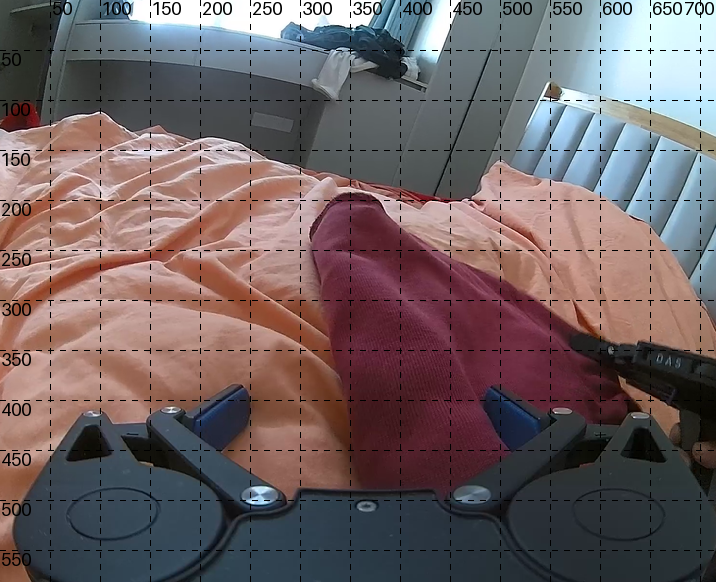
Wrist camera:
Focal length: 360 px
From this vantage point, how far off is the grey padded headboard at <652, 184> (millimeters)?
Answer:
819 mm.
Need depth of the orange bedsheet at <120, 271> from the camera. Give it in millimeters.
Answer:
224 mm.
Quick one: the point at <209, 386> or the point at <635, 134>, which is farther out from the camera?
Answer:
The point at <635, 134>.
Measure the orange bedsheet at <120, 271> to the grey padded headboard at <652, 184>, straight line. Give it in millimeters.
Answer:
1294 mm.
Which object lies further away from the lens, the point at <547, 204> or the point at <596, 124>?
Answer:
The point at <596, 124>.
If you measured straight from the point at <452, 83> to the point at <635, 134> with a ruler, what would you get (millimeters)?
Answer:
1049 mm.
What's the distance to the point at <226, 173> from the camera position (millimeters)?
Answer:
460 mm.
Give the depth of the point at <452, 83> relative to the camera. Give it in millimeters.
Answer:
1643 mm.
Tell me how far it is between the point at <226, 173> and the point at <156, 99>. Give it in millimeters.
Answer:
1814 mm.
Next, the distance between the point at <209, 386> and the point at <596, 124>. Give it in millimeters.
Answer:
1460 mm.
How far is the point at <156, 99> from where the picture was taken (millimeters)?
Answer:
1645 mm.
